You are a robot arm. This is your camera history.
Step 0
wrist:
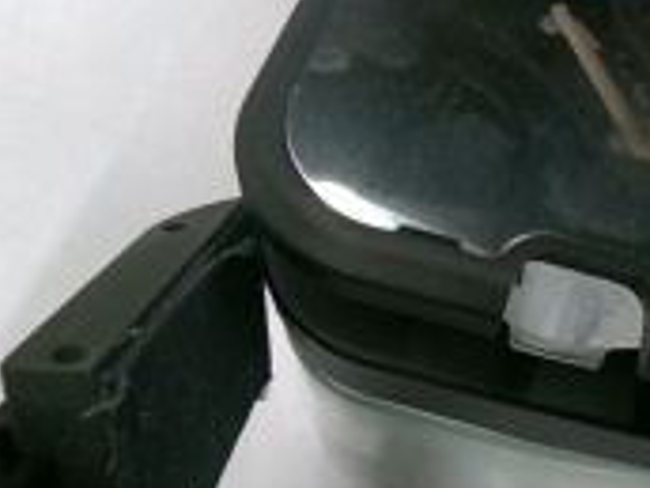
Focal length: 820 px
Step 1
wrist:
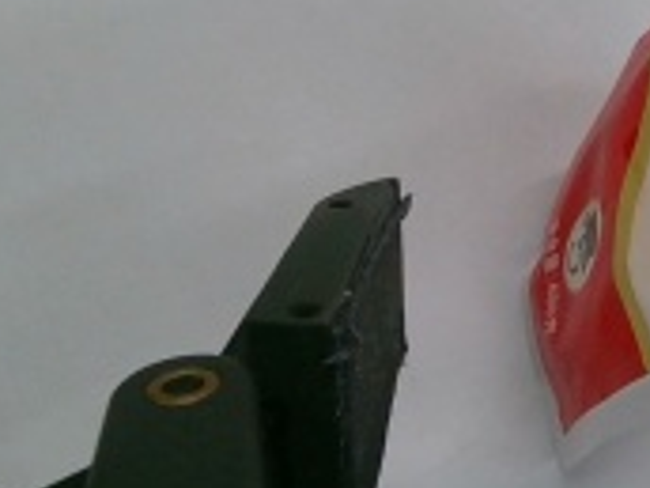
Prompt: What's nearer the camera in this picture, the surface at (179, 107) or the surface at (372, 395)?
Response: the surface at (372, 395)

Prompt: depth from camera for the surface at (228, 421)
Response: 7.1 centimeters

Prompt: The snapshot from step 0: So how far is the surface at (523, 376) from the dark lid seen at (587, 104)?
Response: 2.9 centimeters

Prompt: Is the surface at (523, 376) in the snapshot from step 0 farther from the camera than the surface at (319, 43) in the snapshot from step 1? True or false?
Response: false

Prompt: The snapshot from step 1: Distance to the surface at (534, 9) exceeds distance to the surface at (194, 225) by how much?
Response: 4.6 centimeters

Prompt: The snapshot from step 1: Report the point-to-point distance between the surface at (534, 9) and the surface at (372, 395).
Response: 20.8 centimeters

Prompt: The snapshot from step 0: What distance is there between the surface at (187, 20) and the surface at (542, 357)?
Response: 15.9 centimeters

